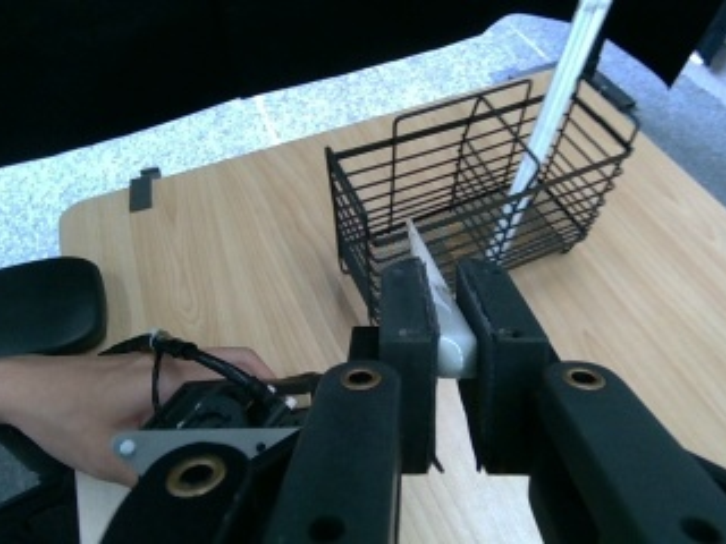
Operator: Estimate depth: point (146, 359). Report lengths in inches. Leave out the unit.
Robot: 11.8
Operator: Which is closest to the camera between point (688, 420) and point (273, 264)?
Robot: point (688, 420)
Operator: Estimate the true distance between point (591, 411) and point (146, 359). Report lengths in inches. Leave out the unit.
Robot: 11.3
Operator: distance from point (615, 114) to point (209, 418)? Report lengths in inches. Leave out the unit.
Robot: 21.5
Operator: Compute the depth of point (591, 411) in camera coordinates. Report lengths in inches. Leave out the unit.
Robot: 2.4
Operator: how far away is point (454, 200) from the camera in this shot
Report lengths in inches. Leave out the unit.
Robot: 18.6
